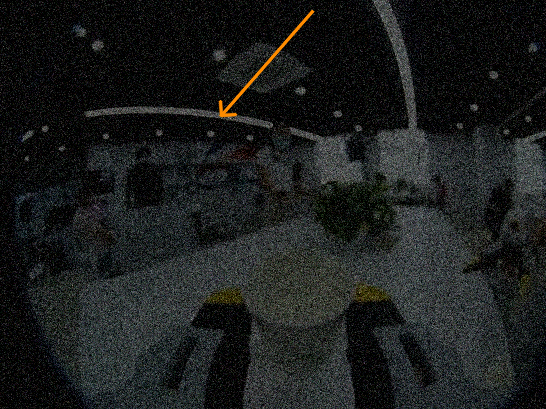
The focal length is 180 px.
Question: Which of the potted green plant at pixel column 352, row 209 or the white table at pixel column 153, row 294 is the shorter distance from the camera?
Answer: The white table

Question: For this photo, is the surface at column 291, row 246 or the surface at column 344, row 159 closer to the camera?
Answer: The surface at column 291, row 246

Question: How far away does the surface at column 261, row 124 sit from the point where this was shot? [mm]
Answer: 4150 mm

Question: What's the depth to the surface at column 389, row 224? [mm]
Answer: 699 mm

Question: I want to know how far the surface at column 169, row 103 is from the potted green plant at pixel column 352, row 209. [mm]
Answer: 4081 mm

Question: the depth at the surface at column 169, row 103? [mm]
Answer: 2666 mm

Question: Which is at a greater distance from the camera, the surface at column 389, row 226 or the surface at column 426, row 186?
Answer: The surface at column 426, row 186

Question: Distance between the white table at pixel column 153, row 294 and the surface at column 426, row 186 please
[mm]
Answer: 5867 mm

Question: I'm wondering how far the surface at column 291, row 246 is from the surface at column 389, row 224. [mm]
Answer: 460 mm

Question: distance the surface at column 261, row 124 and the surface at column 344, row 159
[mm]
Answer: 2882 mm

